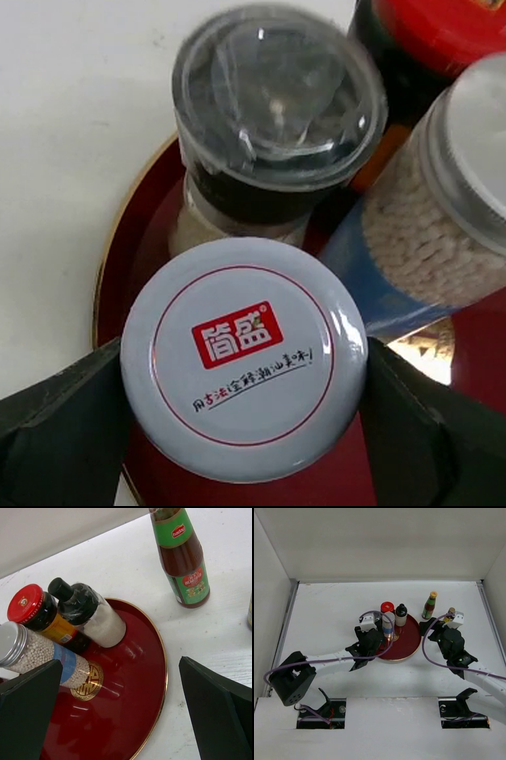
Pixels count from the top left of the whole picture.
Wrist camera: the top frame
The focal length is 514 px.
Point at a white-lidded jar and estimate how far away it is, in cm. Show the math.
Position in the image: (243, 351)
Endpoints: (121, 359), (366, 359)
Size in the image = 366 - 121 = 245 px
Real size: about 6.1 cm
Distance from the camera = focal length * real size / size in the image = 514 * 6.1 / 245 = 12.8 cm
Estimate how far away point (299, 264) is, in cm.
13.4
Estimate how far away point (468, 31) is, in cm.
16.3
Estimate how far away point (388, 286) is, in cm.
18.0
